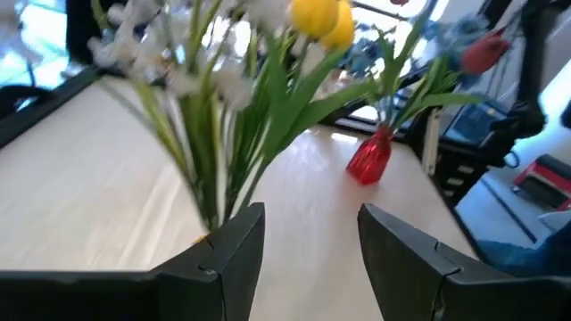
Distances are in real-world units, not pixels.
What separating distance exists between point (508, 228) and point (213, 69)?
3124 mm

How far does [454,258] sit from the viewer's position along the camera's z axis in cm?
6.3

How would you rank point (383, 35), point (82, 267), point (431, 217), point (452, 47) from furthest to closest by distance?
point (431, 217) → point (383, 35) → point (452, 47) → point (82, 267)

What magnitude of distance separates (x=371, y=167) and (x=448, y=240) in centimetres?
18.1

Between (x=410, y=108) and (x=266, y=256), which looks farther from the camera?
(x=410, y=108)

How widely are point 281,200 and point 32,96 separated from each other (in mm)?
457

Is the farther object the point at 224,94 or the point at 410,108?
the point at 410,108

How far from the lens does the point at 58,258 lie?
0.308m

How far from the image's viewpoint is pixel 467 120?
3.177 metres

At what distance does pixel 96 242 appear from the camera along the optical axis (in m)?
0.334

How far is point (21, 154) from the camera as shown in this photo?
0.407 m

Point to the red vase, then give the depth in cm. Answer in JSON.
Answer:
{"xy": [369, 160], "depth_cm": 54.3}

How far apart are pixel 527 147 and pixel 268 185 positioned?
3.698 meters

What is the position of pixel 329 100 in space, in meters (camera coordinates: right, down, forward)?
(0.037, -0.056, 0.255)

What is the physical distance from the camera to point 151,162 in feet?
1.520

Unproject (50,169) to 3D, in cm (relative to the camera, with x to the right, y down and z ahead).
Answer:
(-33.1, 0.8, 39.9)

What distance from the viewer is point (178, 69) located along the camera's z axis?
162 mm

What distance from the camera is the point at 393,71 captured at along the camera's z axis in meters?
0.432
